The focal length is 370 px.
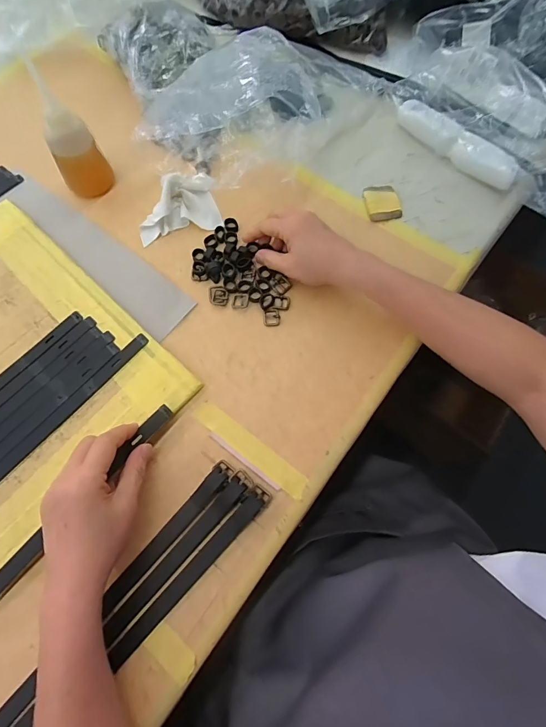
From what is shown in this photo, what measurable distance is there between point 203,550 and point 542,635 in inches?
10.24

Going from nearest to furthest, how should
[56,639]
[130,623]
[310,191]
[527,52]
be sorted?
[56,639] < [130,623] < [310,191] < [527,52]

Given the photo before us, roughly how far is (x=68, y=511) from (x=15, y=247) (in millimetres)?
360

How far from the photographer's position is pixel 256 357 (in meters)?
0.441

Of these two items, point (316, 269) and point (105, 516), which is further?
point (316, 269)

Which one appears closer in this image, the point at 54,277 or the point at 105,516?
the point at 105,516

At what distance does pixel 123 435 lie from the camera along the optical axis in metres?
0.359

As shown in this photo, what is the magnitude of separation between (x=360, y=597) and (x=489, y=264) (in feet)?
3.796

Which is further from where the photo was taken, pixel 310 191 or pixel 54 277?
pixel 310 191

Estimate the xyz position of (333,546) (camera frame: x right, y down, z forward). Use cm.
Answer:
(6.8, 20.7, 46.0)

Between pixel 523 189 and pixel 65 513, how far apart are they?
678 millimetres

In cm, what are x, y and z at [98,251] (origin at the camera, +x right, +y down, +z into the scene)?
(-23.2, -15.1, 46.9)

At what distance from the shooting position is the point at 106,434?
0.348m

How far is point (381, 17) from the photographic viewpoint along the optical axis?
0.605 m

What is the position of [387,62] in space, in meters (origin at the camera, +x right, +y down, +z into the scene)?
(0.202, -0.534, 0.611)

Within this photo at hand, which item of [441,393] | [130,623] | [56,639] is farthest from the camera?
[441,393]

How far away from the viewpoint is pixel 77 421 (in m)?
0.402

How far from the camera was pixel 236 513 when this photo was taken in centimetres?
37.7

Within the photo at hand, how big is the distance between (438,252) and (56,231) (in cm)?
51.0

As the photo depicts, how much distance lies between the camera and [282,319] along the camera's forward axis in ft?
1.492

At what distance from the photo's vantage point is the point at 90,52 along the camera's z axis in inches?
23.03

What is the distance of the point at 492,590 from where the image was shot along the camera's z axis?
25.9 cm

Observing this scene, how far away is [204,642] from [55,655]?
120mm
